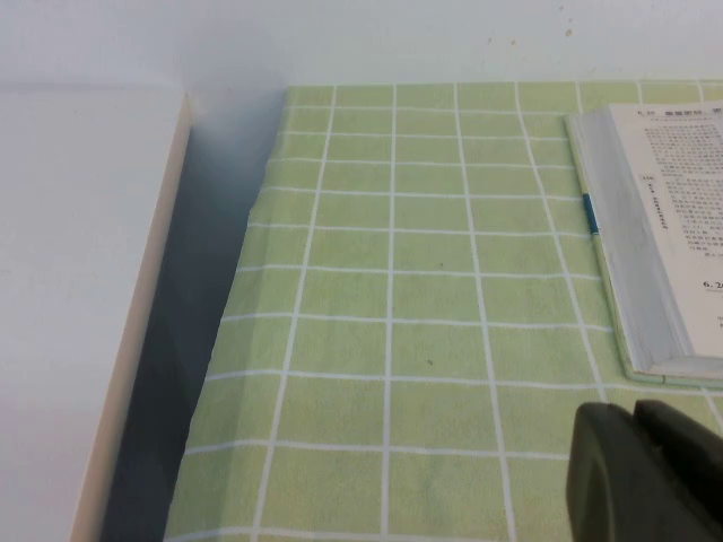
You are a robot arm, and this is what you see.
the spot at (380, 61) distance from lens: 565 mm.
distance from the spot at (380, 61) to the spot at (655, 419): 506 mm.
measured distance the spot at (279, 269) to the spot at (471, 221): 125 mm.
the spot at (487, 87) to the spot at (400, 322) straight line: 302 mm.
depth order the spot at (400, 322) vs the spot at (655, 419) - farther: The spot at (400, 322).
